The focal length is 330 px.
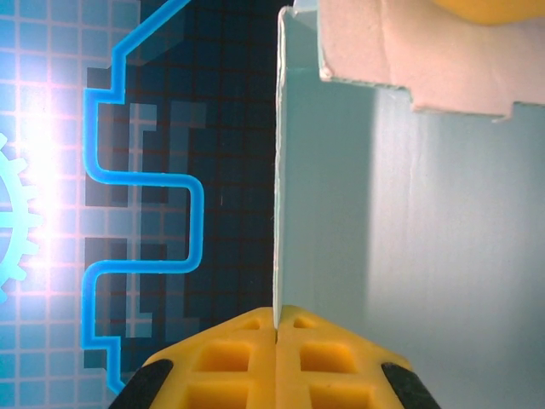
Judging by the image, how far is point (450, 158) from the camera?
0.422 ft

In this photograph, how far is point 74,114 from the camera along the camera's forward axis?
41.6 cm

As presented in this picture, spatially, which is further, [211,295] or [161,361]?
[211,295]

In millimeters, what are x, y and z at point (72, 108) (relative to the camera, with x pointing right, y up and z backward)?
(-253, 121, -415)

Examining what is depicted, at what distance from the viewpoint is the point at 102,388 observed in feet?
1.452

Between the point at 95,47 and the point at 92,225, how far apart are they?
0.742 feet

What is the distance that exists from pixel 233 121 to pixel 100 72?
0.179 metres

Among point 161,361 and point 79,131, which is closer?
point 161,361

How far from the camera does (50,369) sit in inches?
16.98

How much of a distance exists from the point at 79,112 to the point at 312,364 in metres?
0.454

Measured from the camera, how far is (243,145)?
44.8 centimetres

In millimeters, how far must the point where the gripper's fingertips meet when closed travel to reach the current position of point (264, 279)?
377

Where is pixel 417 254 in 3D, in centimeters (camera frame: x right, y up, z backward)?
(5.6, -1.9, -12.8)

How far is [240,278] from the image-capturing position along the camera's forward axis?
459 millimetres

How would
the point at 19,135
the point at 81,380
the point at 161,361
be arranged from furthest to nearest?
1. the point at 81,380
2. the point at 19,135
3. the point at 161,361

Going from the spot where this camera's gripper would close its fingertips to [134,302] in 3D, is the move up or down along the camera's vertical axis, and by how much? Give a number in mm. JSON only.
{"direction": "down", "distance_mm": 98}

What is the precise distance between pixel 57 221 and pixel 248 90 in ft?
0.985

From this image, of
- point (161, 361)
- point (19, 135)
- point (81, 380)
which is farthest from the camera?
point (81, 380)

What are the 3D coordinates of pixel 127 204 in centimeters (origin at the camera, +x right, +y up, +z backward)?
(-19.0, 0.0, -43.2)

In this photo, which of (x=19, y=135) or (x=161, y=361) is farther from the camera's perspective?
(x=19, y=135)

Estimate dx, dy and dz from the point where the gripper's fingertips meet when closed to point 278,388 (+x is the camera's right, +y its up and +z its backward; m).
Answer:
(0.000, 0.002, 0.035)

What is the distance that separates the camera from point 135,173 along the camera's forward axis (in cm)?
43.1

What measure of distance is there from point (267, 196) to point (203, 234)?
0.102 m

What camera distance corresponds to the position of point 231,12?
435 millimetres

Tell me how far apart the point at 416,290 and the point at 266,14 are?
430 mm

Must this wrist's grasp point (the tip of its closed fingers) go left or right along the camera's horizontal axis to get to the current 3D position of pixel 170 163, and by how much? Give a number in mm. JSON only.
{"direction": "left", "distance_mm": 135}

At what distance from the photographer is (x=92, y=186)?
16.71 inches
